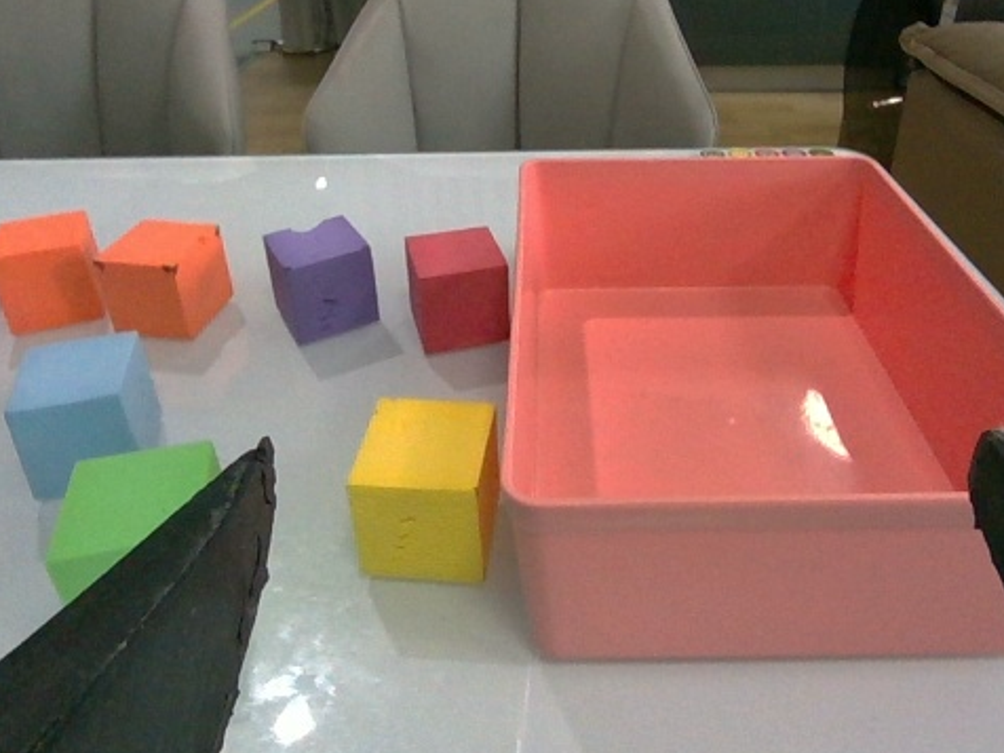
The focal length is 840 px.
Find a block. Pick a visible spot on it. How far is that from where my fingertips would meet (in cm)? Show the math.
Where the fingertips would meet: at (586, 460), depth: about 10.0 cm
Block: at (422, 488), depth: about 37.5 cm
Forward = object depth - fingertip depth = 37.5 - 10.0 = 27.5 cm
Right of the fingertips: about -5.1 cm
Down from the fingertips: about 7.4 cm
Distance = sqrt(forward^2 + right^2 + down^2) = sqrt(27.5^2 + (-5.1)^2 + 7.4^2) = 28.9 cm
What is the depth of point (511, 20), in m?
1.07
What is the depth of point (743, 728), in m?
0.34
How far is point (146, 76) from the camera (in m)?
1.04
